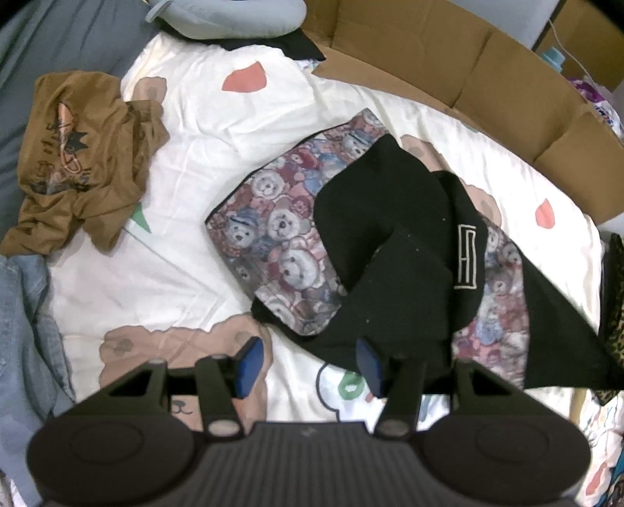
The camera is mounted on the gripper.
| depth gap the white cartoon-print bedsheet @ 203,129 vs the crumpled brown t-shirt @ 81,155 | 8.9 cm |
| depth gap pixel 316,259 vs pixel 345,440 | 25.8 cm |
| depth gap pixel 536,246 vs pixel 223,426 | 36.7 cm |
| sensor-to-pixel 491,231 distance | 37.7 cm |
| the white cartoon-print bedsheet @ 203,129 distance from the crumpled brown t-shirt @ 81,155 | 18.2 cm |
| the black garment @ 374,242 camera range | 32.8 cm |
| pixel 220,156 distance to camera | 37.3 cm |
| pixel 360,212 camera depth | 33.0 cm |
